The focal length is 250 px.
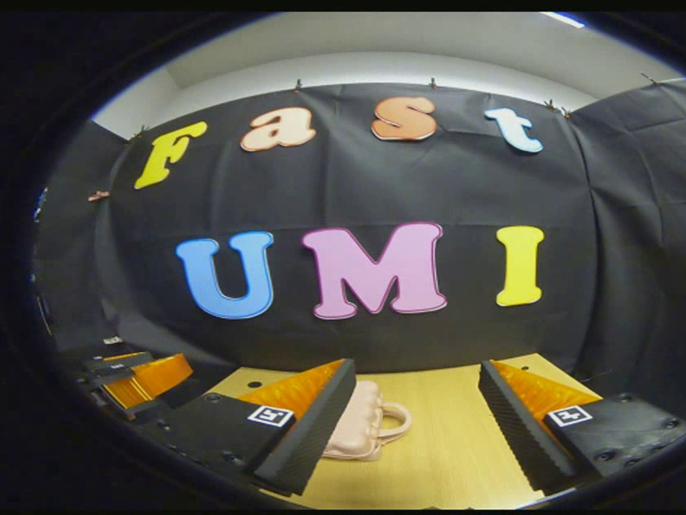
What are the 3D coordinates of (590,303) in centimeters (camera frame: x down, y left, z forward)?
(16.9, -88.8, 53.0)

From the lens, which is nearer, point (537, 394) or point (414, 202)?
point (537, 394)

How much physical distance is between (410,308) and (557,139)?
0.89 metres

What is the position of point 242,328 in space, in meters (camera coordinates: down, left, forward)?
(0.232, 0.332, 0.690)

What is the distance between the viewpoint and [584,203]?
0.52 metres

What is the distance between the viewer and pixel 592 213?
1.684 feet

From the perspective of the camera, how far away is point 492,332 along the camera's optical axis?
58.9 cm

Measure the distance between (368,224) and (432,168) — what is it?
0.809 feet

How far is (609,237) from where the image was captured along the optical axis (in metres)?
0.47

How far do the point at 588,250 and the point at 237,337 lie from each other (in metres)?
1.25

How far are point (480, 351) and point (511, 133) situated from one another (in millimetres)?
817

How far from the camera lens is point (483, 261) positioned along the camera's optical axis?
1.917 feet

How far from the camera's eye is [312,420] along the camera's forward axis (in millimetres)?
74

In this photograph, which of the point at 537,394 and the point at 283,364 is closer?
the point at 537,394

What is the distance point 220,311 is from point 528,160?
3.659 feet

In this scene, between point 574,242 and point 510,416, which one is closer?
point 510,416

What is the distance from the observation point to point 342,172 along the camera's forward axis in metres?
0.62

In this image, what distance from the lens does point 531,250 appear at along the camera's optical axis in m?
0.56

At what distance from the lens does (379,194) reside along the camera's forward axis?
2.014 ft

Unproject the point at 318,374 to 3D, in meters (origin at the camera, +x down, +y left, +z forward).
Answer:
(0.073, 0.018, 0.124)

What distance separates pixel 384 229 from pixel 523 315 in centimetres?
51.2
